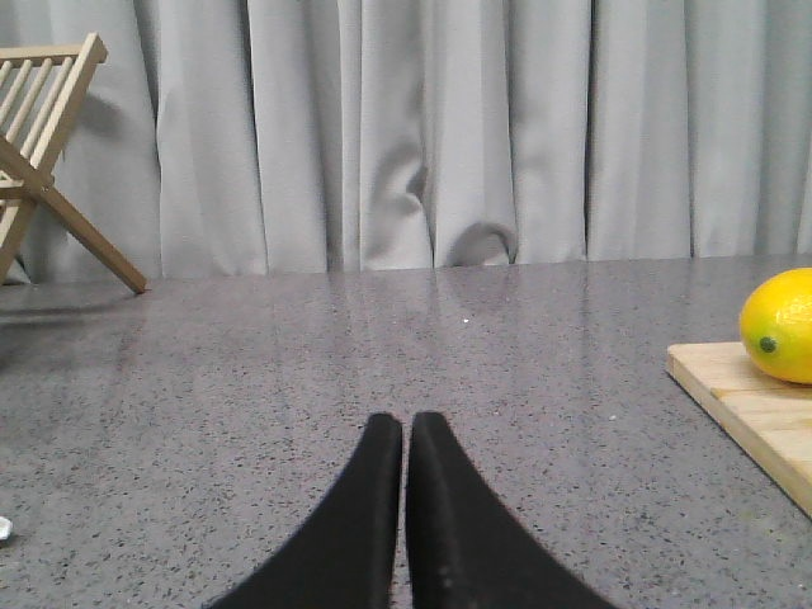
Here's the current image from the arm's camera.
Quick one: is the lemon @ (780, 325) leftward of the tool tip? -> no
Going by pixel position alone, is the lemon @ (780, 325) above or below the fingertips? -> above
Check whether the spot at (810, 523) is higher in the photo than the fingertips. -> no
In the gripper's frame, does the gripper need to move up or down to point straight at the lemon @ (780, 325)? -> down
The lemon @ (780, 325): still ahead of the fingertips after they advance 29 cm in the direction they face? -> no
